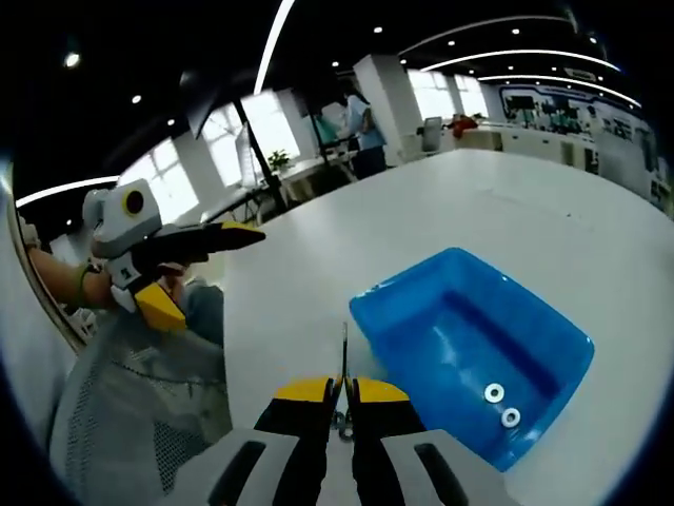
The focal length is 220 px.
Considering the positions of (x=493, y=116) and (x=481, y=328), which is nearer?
(x=481, y=328)

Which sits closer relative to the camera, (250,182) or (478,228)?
(478,228)

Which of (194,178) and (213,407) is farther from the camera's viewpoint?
(194,178)

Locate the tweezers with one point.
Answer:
(344, 358)

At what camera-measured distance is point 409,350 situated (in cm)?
18.0

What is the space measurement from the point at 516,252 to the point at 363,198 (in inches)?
16.63

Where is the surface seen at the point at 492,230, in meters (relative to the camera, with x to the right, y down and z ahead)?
(0.236, -0.061, 0.283)

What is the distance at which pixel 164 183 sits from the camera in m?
2.778

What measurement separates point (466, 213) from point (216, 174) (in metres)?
3.994

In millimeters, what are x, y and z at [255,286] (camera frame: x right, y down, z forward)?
(-146, 28, 365)

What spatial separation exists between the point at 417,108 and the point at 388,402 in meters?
4.296

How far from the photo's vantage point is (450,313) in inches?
7.67

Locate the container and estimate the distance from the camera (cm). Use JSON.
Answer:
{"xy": [474, 337], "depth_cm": 16.3}

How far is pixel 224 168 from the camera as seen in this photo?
3192 mm

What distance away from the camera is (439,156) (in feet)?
2.676

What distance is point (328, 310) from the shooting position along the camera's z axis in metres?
0.261

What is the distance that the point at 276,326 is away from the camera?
0.265 m

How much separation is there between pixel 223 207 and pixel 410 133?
11.740 ft

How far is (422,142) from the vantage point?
181.1 cm
